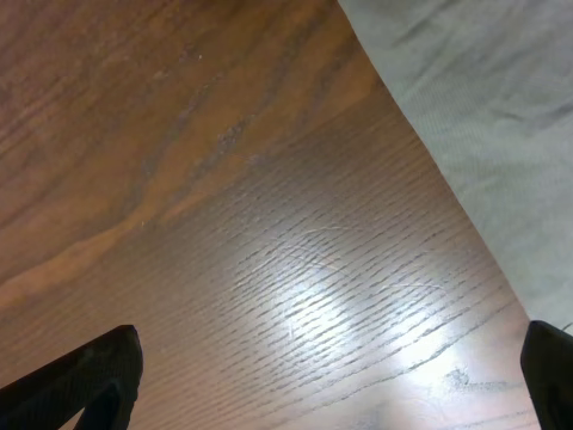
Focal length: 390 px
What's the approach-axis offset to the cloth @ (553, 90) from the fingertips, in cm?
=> 13.0cm
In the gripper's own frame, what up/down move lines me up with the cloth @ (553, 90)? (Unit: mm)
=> Up 47mm
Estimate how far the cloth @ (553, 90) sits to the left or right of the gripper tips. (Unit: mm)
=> Right 112mm
